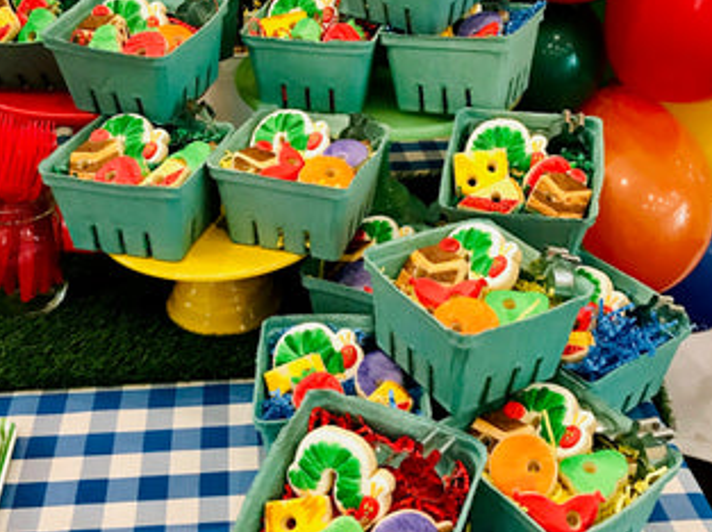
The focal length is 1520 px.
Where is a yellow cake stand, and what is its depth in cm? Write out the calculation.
Position in the image: (219, 283)
Edges: (112, 258), (278, 287)
Apparent span = sqrt((278 - 112)**2 + (287 - 258)**2) = 169 px
Real span ~ 13.3 cm
Distance = focal length * real span / apparent span = 1520 * 13.3 / 169 = 119.6 cm
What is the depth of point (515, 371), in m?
1.021
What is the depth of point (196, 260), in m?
1.146
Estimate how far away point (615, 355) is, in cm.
107.9
